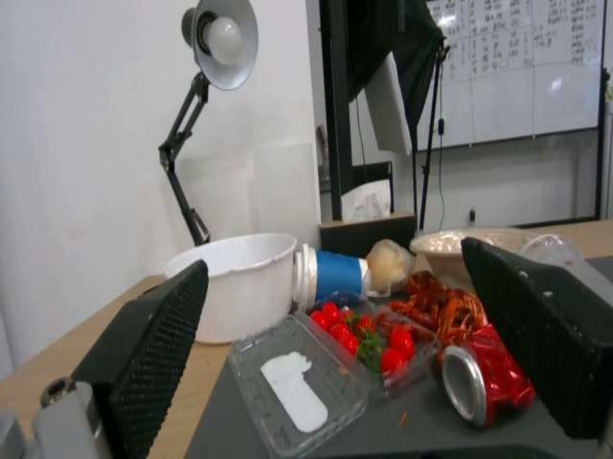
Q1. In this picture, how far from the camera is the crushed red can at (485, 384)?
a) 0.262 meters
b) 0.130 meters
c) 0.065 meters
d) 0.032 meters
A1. a)

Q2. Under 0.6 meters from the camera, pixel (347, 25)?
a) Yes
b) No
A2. b)

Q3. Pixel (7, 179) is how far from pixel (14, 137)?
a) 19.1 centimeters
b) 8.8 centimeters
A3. b)

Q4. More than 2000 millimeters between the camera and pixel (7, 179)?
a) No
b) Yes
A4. a)

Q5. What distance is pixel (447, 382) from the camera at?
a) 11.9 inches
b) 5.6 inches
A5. a)

